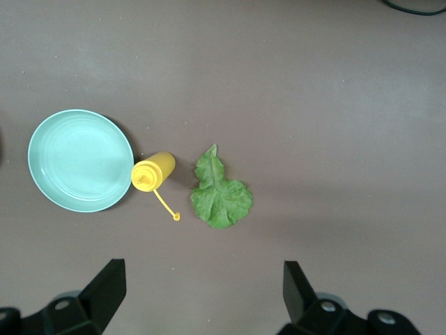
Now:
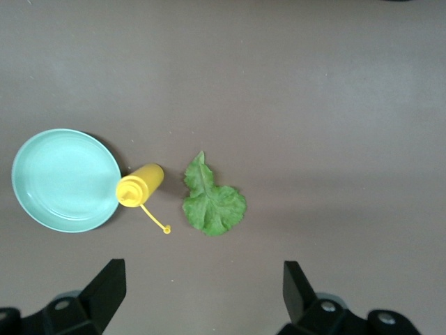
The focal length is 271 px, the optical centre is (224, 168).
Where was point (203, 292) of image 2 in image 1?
[202, 283]
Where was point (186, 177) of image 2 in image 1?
[197, 168]
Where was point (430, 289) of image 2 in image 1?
[424, 300]
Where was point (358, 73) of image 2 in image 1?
[375, 82]
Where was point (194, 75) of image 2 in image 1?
[215, 69]
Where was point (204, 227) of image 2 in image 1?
[209, 219]
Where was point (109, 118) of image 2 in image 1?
[127, 103]
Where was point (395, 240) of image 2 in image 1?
[395, 249]
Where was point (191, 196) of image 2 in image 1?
[200, 187]
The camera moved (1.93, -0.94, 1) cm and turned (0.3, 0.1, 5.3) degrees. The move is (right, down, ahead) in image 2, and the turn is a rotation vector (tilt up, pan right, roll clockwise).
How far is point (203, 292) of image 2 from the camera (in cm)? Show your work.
Match in image 1: (202, 283)
Lens distortion: small
With the camera's turn undone = (202, 283) rotated by (-0.3, -0.1, -5.3) degrees = (212, 286)
Parallax in x = 212 − 203 = 9 px, too small to triangulate
Estimated depth ≈ 58.0 cm
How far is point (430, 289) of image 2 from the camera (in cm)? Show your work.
Match in image 1: (424, 300)
Lens distortion: small
With the camera's turn undone = (424, 300) rotated by (-0.3, -0.1, -5.3) degrees = (435, 283)
Parallax in y = 283 − 289 = -6 px, too small to triangulate
Estimated depth ≈ 60.2 cm
